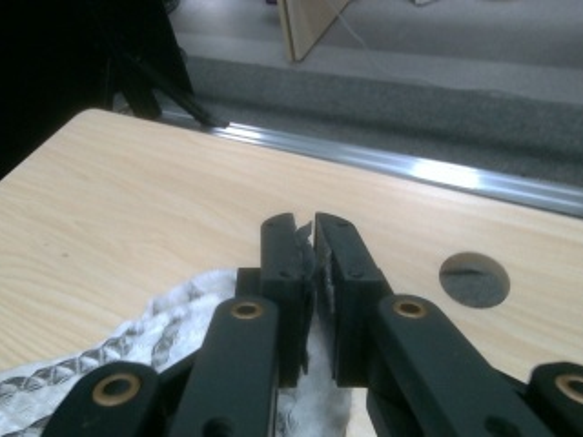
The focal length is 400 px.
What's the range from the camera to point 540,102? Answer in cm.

134.5 cm

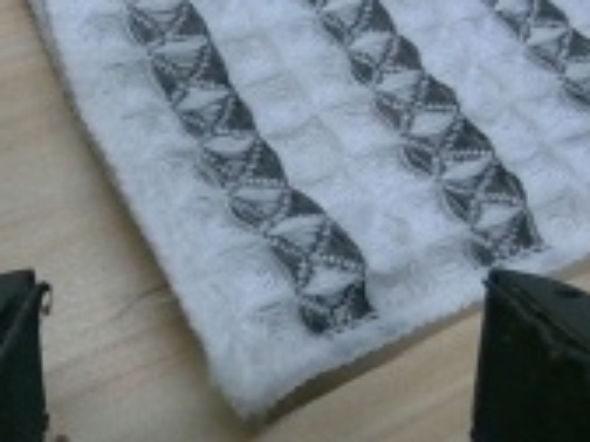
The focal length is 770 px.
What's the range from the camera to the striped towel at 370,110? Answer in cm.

14.5 cm

